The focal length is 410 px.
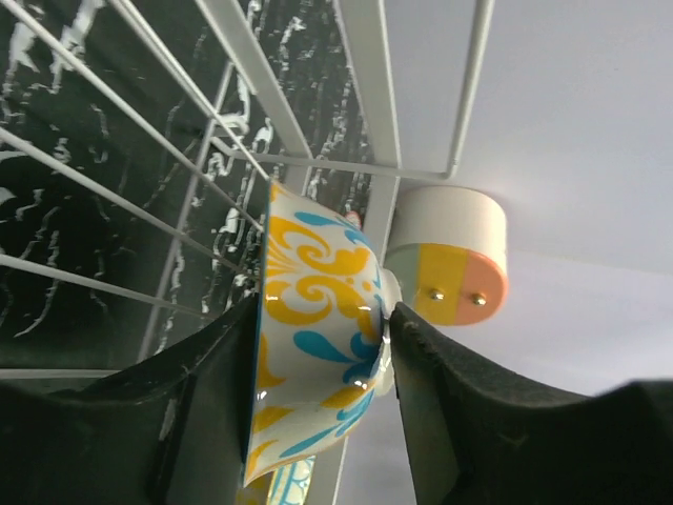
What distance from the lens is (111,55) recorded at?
0.166 m

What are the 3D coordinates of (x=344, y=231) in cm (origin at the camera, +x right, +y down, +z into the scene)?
(0.5, -0.8, 14.2)

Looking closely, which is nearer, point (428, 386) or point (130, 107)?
point (428, 386)

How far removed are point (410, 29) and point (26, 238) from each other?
16.40 inches

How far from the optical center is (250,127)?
286mm

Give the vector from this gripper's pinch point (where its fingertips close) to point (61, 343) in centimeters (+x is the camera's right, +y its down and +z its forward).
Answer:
(-10.7, 1.7, 1.6)

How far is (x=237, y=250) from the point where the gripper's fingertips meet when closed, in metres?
0.160

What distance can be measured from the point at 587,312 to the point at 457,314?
333 mm

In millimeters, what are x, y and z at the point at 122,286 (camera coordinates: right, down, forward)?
(-97, 15, 193)

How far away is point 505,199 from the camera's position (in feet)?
2.501

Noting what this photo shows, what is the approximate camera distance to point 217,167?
254 mm

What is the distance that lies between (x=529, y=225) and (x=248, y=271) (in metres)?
0.709

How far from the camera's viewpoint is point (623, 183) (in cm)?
62.6

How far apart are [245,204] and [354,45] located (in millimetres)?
170

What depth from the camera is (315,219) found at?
13.9cm

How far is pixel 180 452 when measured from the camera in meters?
0.067

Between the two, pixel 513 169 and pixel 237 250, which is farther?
pixel 513 169

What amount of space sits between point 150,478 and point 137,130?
6.49 inches

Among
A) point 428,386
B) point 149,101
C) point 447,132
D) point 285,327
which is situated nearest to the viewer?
point 428,386

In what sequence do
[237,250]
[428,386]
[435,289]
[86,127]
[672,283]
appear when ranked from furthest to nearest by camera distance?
[672,283], [435,289], [237,250], [86,127], [428,386]

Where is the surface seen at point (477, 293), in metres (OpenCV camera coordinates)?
(0.267, 0.068, 0.737)

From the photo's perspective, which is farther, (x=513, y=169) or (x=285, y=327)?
(x=513, y=169)

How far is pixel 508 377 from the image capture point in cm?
7.8

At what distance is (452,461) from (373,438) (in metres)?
0.830

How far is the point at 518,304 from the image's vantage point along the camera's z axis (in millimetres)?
930

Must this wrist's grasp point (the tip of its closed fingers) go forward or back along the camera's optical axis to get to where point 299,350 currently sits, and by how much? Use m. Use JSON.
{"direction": "back", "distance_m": 0.034}

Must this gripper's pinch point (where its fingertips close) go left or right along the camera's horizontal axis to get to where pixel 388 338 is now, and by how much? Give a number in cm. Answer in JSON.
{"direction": "right", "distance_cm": 2.1}
